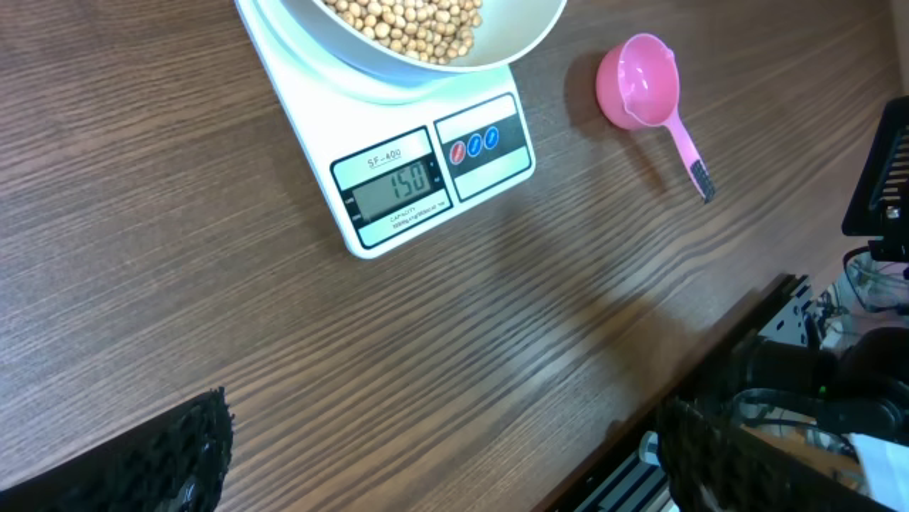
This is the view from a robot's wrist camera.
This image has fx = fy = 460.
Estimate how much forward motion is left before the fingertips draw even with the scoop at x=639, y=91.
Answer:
Around 34.4 cm forward.
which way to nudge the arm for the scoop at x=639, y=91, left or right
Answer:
From what I can see, right.
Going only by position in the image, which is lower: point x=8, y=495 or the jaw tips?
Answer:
In the image, point x=8, y=495 appears lower than the jaw tips.
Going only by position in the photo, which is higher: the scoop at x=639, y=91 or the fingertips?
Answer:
The scoop at x=639, y=91 is higher in the photo.
